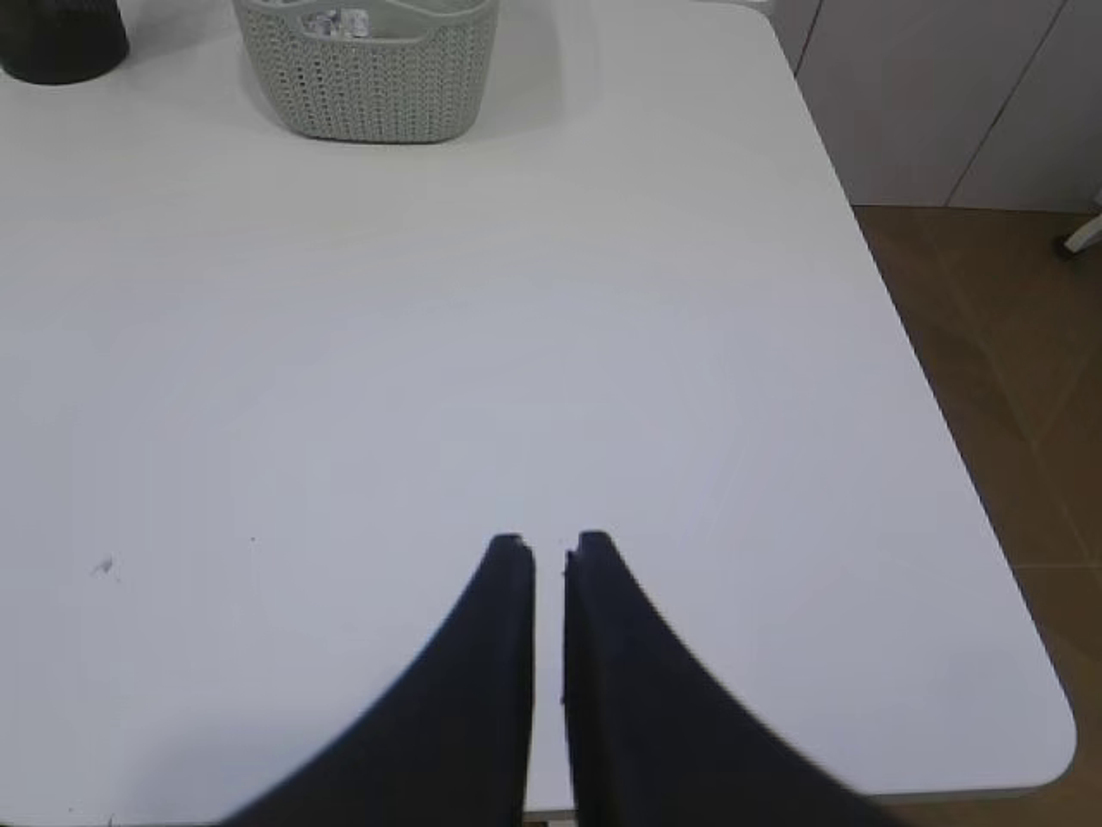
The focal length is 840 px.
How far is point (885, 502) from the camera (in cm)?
40.0
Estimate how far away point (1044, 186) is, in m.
1.615
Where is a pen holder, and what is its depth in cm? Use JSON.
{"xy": [61, 43], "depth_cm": 52.6}
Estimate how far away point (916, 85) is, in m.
1.406
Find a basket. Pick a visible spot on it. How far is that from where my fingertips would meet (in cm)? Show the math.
Where the fingertips would meet: at (546, 558), depth ≈ 12.1 cm
Basket: at (371, 78), depth ≈ 48.6 cm
Forward = object depth - fingertip depth = 48.6 - 12.1 = 36.5 cm
Right of the fingertips ≈ -10.4 cm
Down from the fingertips ≈ -19.9 cm
Straight-line distance = sqrt(forward^2 + right^2 + down^2) = sqrt(36.5^2 + (-10.4)^2 + (-19.9)^2) = 42.9 cm
